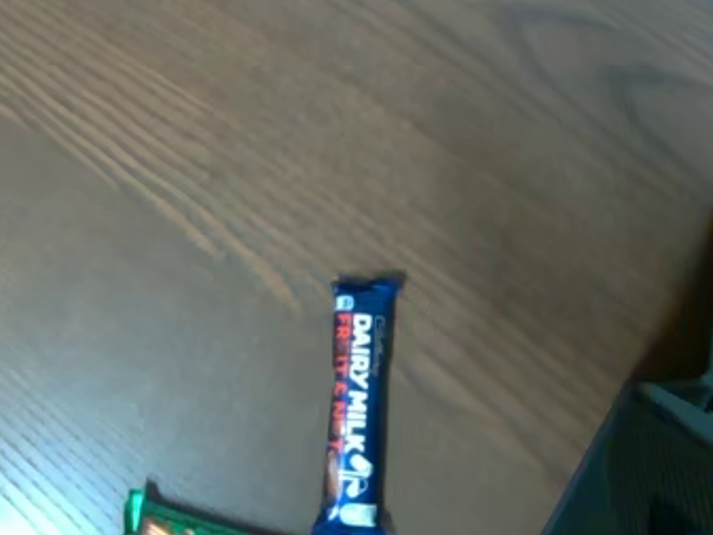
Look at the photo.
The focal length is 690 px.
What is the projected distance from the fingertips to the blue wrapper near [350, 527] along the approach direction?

16.7 cm from the fingertips.

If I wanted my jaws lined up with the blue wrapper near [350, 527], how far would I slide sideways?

Should be 3.3 cm to the right.

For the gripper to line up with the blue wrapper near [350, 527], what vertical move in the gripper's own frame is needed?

It's 24.7 cm down.

